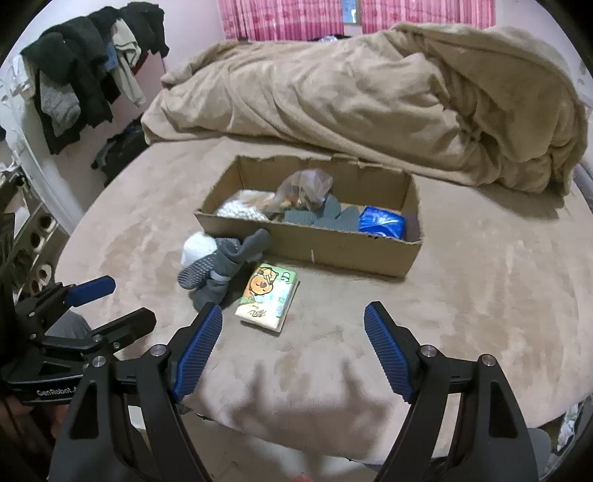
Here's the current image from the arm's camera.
In this picture, how far from the camera is the tissue pack located at (268, 297)?
8.7 in
Tell me how far into the scene the spot at pixel (305, 60) sits, measured from the camera.
16.8 in
Tell me how far into the scene the cardboard box located at (315, 248) sits, measured from the camera.
9.4 in
I want to know how far the tissue pack located at (268, 297) is from the spot at pixel (296, 113).
13.9 in
Find the distance between the cardboard box located at (315, 248) and the spot at pixel (305, 60).
19.3 in
Is the spot at pixel (124, 119) farther from the camera than the spot at pixel (186, 105)? Write 1 for yes and 0 for no.
1
How far is the spot at pixel (124, 119) to the spot at pixel (350, 387)?
77.2 in
Please estimate how far the spot at pixel (186, 105) lies from the spot at pixel (464, 233).
26.6 in
